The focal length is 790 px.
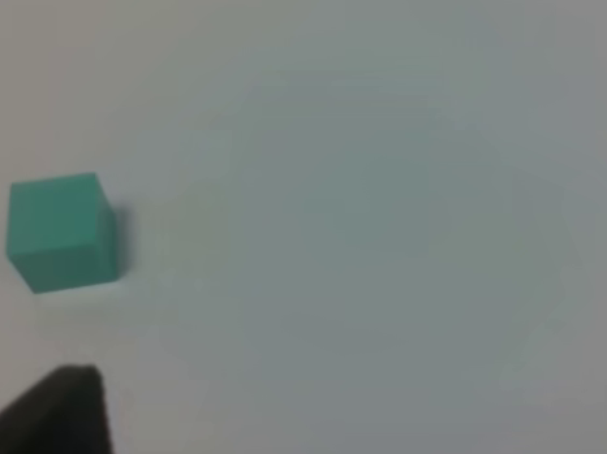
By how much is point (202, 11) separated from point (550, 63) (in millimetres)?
229

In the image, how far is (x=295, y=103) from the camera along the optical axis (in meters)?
0.478

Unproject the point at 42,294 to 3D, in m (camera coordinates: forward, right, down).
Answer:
(0.410, -0.130, 0.034)

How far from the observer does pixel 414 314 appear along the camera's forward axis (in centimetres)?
39.7

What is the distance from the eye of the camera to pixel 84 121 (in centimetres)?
47.4

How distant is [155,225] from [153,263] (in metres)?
0.024

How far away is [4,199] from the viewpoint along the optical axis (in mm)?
444

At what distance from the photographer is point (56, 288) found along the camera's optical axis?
0.408m

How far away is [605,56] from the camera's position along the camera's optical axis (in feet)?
1.628

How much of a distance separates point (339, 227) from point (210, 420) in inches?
4.78

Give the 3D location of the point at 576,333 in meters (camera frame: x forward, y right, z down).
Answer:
(0.389, 0.134, 0.053)

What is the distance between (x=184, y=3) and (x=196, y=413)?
0.933 ft

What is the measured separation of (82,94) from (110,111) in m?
0.023

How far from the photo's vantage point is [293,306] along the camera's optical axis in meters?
0.402

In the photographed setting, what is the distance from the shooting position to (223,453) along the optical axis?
0.363 meters

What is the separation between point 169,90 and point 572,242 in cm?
25.2

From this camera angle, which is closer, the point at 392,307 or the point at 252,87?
the point at 392,307

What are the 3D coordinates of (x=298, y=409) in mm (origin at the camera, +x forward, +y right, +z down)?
(373, -2, 84)

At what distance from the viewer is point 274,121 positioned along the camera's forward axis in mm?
470

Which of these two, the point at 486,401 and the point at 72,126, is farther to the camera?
the point at 72,126
